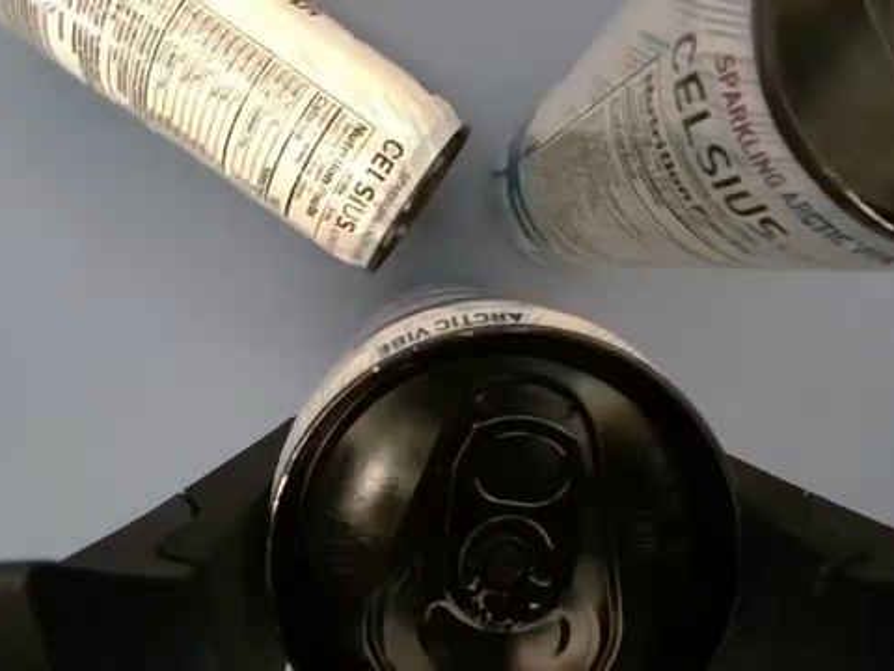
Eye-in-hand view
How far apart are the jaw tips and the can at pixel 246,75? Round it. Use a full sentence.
The gap from the gripper tips to the can at pixel 246,75 is around 4 inches.

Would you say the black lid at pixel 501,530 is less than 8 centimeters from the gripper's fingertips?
Yes

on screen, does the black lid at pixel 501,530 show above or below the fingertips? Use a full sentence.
In the image, the black lid at pixel 501,530 is below the fingertips.

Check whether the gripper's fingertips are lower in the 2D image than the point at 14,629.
No.

